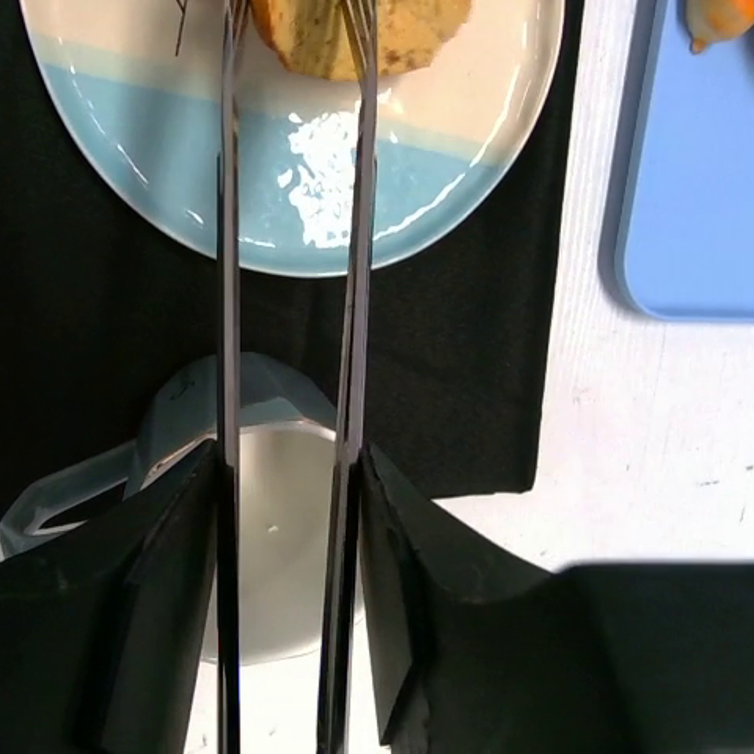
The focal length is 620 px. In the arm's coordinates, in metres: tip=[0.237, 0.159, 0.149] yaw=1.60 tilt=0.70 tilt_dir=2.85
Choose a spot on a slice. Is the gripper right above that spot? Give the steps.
Slice: pixel (303, 30)
Where the gripper would land: (273, 429)
Offset right in the image ≈ 0.025 m
Offset up in the image ≈ 0.122 m
Image right, in the arm's axes = (cos(yaw), sin(yaw)) = (cos(1.60), sin(1.60)) = (-0.029, 1.000)
Image up, in the arm's axes = (-sin(yaw), cos(yaw)) = (-1.000, -0.029)
Move = offset right × image right + offset up × image up = 0.025 × (-0.029, 1.000) + 0.122 × (-1.000, -0.029) = (-0.123, 0.021) m
Target = tip + move = (0.237, 0.159) + (-0.123, 0.021) = (0.114, 0.180) m
Distance to move = √((-0.123)² + 0.021²) = 0.125 m
Lined up (within 0.02 m)? 0.125 ≥ 0.02, so no
